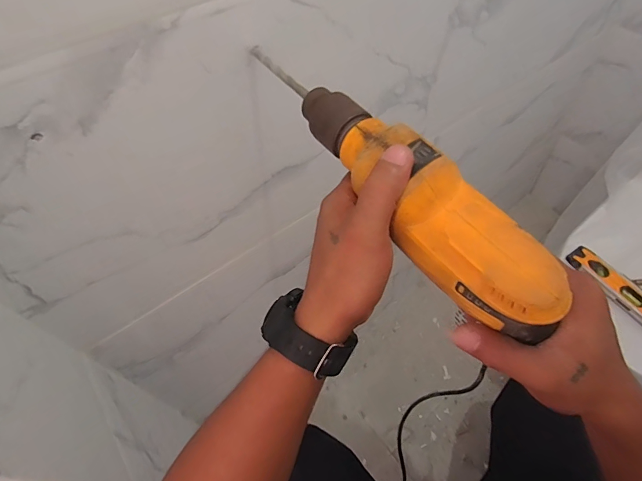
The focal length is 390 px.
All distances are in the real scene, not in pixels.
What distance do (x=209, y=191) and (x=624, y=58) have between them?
0.980 metres

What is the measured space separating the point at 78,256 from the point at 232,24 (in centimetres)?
26.2

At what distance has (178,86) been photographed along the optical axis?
0.351m

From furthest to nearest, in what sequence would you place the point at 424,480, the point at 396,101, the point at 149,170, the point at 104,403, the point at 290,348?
the point at 424,480 > the point at 396,101 > the point at 104,403 > the point at 149,170 > the point at 290,348

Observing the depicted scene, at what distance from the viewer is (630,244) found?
65.3 cm

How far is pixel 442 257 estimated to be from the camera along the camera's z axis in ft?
0.747

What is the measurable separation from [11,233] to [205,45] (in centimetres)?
22.2

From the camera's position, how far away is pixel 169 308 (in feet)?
1.791

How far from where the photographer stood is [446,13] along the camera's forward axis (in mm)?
484

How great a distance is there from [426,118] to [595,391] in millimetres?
462

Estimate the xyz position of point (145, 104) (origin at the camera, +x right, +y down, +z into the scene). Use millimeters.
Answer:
(-147, -115, 342)

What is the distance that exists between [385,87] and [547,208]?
97.2cm

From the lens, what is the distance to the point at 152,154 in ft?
1.223

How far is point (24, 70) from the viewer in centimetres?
27.9

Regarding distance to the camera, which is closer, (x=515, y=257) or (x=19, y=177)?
(x=515, y=257)

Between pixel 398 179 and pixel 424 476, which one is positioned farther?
pixel 424 476

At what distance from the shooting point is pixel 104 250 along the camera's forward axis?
1.348 feet

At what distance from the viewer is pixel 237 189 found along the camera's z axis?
18.31 inches

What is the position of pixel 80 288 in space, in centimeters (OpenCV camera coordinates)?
(-24.2, 4.8, 41.5)

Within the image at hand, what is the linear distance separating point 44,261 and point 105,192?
3.30 inches

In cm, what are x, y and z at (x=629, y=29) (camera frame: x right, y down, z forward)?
(68.5, -46.9, 79.8)

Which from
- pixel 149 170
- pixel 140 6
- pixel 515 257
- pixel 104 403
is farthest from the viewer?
pixel 104 403

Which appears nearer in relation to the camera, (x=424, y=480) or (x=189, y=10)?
(x=189, y=10)
